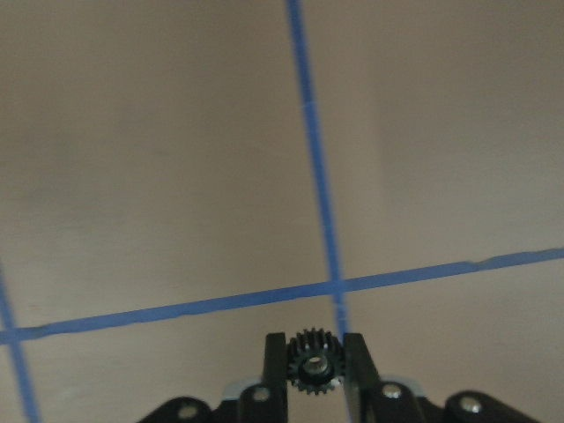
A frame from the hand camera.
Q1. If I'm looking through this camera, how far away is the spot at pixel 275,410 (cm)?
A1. Its depth is about 10 cm.

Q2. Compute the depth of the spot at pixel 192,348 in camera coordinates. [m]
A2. Close to 0.30 m.

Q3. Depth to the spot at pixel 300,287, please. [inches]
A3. Roughly 12 in from the viewpoint.

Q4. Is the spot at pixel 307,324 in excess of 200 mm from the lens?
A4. Yep.

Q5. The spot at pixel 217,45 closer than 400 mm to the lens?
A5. Yep.

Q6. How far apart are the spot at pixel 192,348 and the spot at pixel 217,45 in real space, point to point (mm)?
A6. Straight line: 217 mm.

